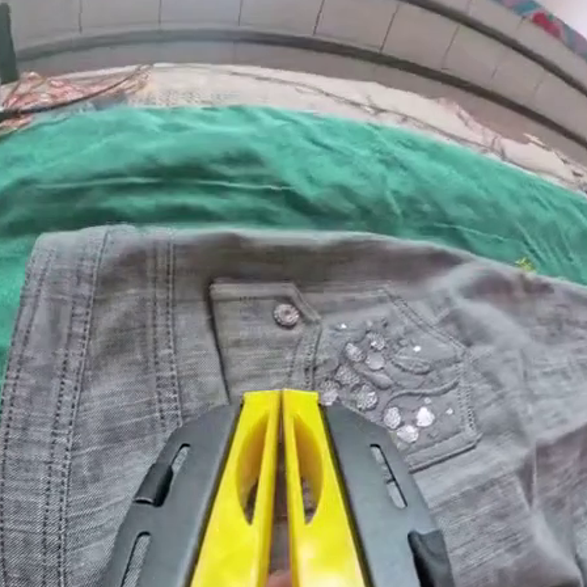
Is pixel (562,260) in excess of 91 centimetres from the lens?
no
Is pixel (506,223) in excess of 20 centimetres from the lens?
yes
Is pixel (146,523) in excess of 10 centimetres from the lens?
no
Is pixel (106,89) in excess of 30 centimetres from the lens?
yes
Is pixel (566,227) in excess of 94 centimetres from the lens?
no
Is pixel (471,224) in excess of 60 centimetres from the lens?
no
